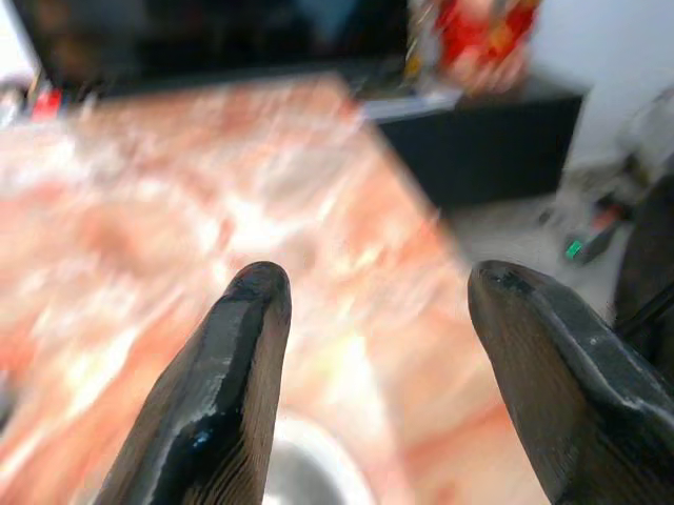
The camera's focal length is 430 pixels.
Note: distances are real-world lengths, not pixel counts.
Estimate the distance that separates the spot at <37, 127> and the spot at <121, 195>. 0.434 meters.
What's the depth of the spot at <121, 195> in this frame? 0.488 meters.
closest to cam between the spot at <71, 113> and the spot at <189, 206>? The spot at <189, 206>.
Where along the depth axis is the spot at <367, 146>, counting from the camera? 0.550 meters.
Looking at this photo, what's the depth of the spot at <37, 127>? 0.765 meters.
I'd like the distance from the camera to the spot at <295, 400>. 0.253 meters.
